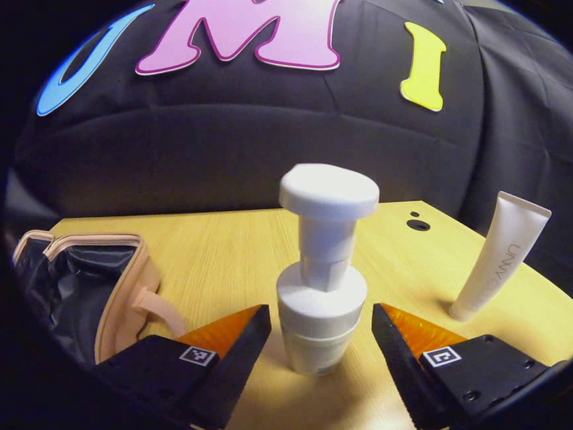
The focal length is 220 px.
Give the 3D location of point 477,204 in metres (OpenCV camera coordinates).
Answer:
(0.666, -0.040, 0.535)

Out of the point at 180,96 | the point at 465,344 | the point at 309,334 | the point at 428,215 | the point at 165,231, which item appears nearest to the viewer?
the point at 465,344

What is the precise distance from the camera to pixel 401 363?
64 millimetres

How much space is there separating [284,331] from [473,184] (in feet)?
2.655

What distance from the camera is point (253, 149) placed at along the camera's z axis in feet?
1.241

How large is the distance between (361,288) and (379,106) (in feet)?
1.384

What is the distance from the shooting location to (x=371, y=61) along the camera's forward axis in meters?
0.297

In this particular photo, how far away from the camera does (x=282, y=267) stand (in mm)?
310

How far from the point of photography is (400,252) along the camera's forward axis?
333 millimetres

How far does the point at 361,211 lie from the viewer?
0.216ft

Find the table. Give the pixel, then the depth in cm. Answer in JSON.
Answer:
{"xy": [223, 253], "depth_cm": 33.6}

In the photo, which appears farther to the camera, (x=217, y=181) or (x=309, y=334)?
(x=217, y=181)

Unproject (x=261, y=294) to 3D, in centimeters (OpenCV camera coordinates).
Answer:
(-3.5, 11.4, 25.7)

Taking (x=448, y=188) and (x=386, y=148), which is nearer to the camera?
(x=386, y=148)

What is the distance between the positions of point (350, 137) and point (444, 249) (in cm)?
31.9

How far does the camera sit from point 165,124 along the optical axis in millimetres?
305

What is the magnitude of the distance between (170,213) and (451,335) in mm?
518

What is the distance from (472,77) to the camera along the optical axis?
13.09 inches

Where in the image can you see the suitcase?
(98,288)

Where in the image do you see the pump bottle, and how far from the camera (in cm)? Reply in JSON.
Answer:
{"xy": [323, 281], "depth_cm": 8.8}
